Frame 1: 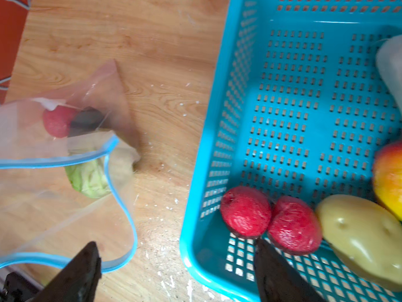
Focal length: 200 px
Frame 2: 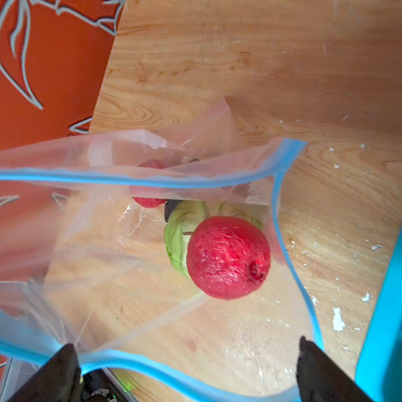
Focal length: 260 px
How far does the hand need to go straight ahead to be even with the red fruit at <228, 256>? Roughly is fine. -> Approximately 9 cm.
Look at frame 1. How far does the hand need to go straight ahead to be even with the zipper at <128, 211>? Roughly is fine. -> 17 cm along the approach axis.
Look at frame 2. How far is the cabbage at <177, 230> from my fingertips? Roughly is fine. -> Around 19 cm, I'd say.
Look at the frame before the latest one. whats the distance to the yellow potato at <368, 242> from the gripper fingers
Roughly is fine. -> About 22 cm.
